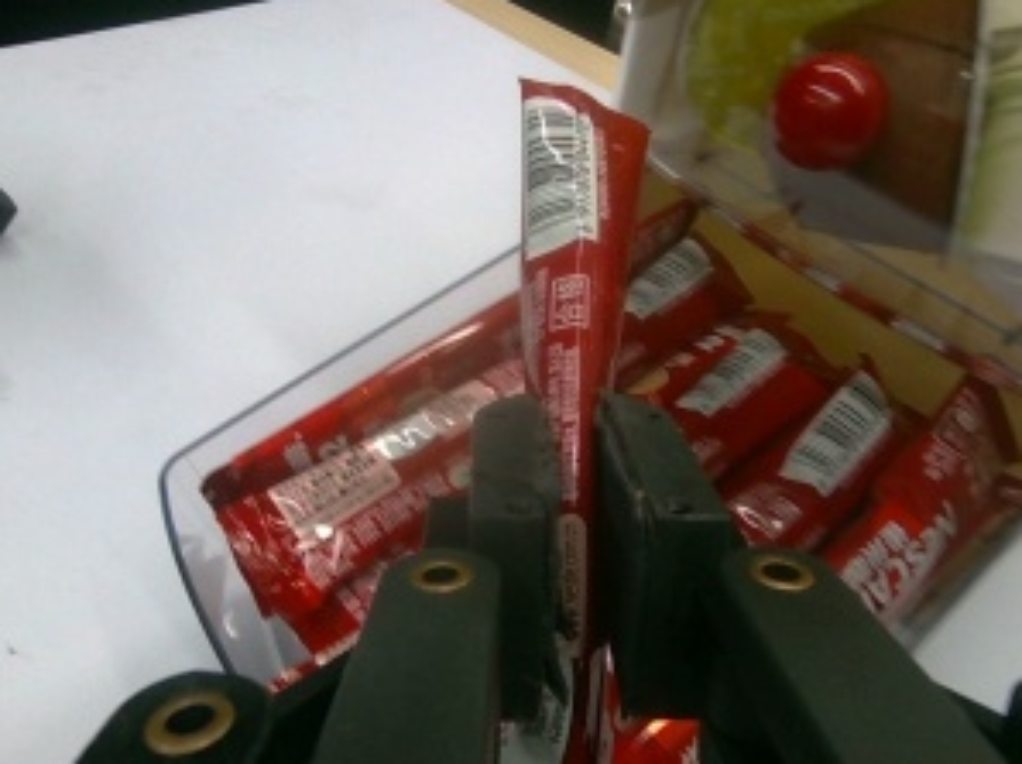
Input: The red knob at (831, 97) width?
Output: around 0.7 inches
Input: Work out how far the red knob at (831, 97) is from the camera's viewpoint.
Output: around 4.5 inches
